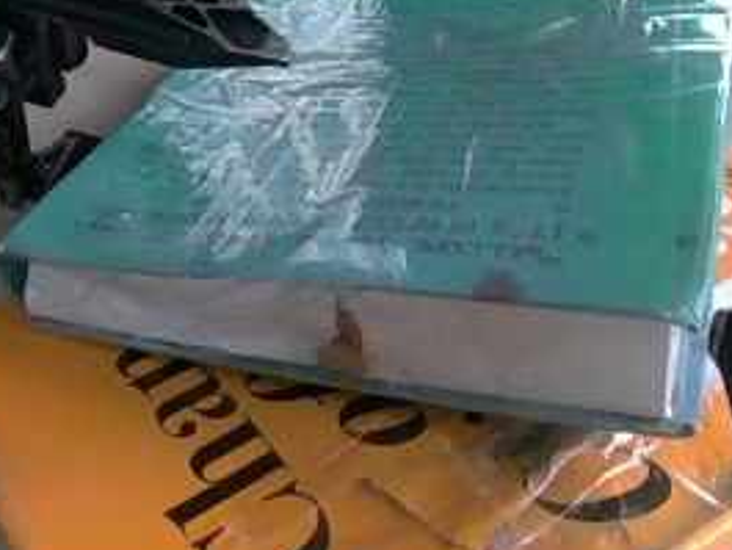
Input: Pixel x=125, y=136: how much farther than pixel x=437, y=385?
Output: 2.2 inches
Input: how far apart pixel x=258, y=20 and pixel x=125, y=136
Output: 2.2 inches
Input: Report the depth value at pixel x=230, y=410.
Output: 10.4 inches
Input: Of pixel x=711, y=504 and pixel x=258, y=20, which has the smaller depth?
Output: Pixel x=711, y=504
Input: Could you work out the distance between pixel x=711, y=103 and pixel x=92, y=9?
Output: 6.5 inches
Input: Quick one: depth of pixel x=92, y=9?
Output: 11.7 inches
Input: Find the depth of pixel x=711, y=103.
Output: 10.9 inches
